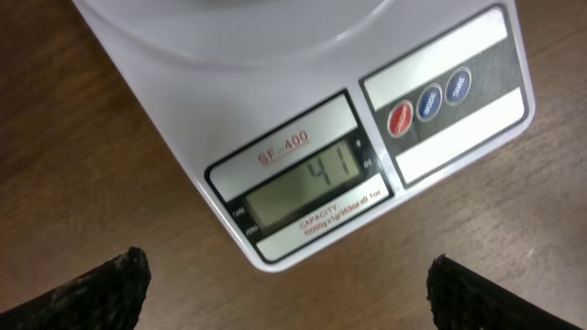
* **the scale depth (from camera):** 4.8 in.
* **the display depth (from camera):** 5.1 in.
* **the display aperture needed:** 0.7 in.
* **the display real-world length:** 2.0 in.
